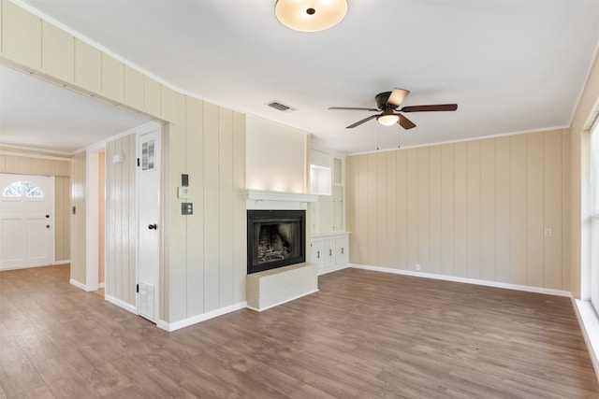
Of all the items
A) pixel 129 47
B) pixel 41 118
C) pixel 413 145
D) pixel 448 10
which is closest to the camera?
pixel 448 10

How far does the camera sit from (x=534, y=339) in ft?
10.3

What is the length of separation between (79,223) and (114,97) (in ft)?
12.9

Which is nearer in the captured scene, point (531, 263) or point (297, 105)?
point (297, 105)

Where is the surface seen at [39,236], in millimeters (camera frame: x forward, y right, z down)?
(7137, -6141, 885)

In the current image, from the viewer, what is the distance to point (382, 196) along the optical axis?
6738mm

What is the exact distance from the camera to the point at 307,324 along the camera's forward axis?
11.6ft

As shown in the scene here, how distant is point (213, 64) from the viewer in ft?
9.23

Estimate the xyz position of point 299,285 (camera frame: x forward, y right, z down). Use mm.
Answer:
(4648, 7, 1326)

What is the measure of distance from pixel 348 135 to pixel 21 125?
491 centimetres

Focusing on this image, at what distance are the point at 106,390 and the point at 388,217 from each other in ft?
18.5

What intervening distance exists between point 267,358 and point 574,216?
453 centimetres

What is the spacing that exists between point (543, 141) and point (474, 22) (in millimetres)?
3986

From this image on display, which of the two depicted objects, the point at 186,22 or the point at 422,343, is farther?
the point at 422,343

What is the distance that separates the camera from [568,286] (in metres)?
4.76

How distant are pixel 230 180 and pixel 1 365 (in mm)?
2792

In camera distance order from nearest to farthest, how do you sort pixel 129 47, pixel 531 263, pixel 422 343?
pixel 129 47
pixel 422 343
pixel 531 263

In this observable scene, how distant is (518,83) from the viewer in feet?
10.5

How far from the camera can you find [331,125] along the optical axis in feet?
15.8

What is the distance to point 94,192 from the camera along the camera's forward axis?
17.2 feet

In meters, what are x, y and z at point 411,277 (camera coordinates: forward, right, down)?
(6.13, 2.27, 1.58)

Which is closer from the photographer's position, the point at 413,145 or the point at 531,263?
the point at 531,263

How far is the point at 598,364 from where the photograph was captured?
241 cm
